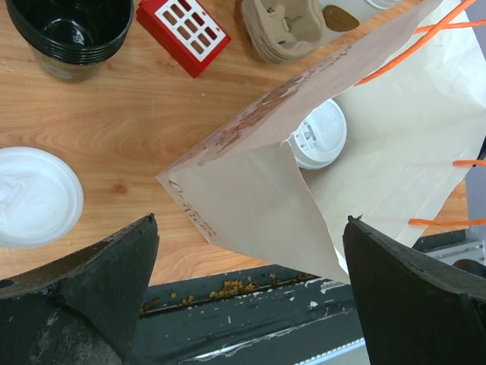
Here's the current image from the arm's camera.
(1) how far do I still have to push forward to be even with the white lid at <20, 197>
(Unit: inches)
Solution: 3.7 inches
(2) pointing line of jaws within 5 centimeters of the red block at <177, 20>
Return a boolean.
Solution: false
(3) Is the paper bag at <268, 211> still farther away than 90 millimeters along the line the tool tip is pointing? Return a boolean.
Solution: false
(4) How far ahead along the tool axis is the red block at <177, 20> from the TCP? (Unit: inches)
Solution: 12.3 inches
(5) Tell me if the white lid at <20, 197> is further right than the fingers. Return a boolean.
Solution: false
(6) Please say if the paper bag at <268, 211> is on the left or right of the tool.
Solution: right
